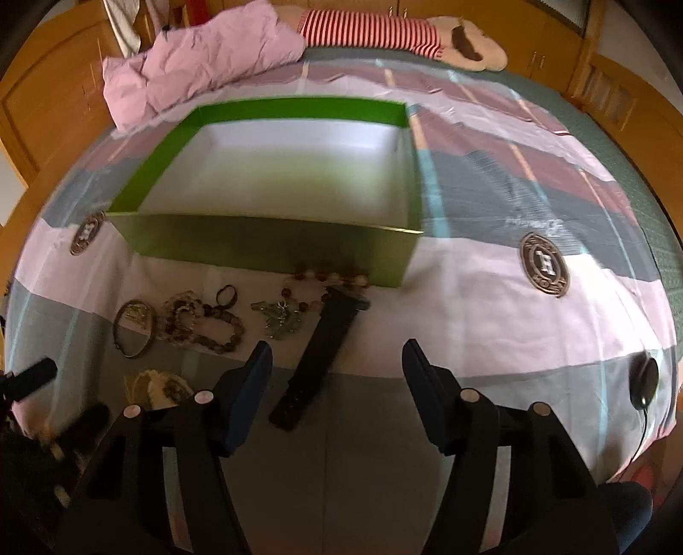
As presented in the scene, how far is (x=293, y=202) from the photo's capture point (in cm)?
26.0

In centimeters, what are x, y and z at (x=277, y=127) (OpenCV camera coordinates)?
(-7.8, -19.4, 29.4)

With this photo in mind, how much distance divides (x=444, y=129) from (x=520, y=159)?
0.477ft

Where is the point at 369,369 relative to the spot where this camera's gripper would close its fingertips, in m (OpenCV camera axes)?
(0.022, 0.030, 0.053)

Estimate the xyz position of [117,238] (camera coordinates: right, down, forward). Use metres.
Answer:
(-0.277, -0.050, 0.241)

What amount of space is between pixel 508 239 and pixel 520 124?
0.41m

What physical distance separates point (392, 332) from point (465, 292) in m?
0.08

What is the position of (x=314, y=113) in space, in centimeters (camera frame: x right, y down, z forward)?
(-2.9, -20.0, 27.4)

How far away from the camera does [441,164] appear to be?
0.30m

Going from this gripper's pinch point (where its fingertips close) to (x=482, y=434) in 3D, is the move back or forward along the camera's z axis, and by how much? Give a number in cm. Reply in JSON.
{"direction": "back", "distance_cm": 7.3}

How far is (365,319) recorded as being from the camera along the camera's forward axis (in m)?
0.20

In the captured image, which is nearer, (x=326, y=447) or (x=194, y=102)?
(x=326, y=447)

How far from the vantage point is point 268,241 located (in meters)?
0.18

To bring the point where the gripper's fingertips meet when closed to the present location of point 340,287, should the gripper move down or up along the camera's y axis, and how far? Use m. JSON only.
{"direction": "up", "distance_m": 0.028}

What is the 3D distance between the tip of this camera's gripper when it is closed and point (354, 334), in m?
0.07

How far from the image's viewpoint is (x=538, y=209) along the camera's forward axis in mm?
246

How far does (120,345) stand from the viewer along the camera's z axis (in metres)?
0.18

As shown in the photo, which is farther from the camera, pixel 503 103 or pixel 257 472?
pixel 503 103

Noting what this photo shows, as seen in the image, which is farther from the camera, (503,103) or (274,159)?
(503,103)

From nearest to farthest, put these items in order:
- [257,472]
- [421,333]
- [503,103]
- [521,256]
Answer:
[257,472], [421,333], [521,256], [503,103]

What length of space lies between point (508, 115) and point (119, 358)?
2.595 ft

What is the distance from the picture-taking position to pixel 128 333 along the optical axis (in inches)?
7.43

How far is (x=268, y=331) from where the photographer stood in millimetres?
196

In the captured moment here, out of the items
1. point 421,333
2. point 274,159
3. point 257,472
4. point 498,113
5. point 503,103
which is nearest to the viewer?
point 257,472

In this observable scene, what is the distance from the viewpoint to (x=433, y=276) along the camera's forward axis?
21.8 centimetres

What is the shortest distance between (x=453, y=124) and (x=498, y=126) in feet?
0.43

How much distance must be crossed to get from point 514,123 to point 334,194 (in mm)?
487
